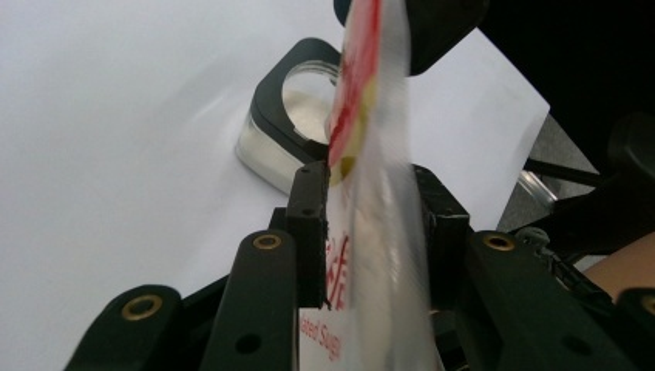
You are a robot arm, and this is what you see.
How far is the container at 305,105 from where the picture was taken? About 0.292 m from the camera.
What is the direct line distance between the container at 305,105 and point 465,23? Somewhere around 0.150 m.
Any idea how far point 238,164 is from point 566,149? ~1.550 m
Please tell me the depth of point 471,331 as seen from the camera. Maybe 0.072 m.
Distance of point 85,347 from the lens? Somewhere near 0.050 m.
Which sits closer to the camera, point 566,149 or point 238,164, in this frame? Point 238,164 is the nearer one.
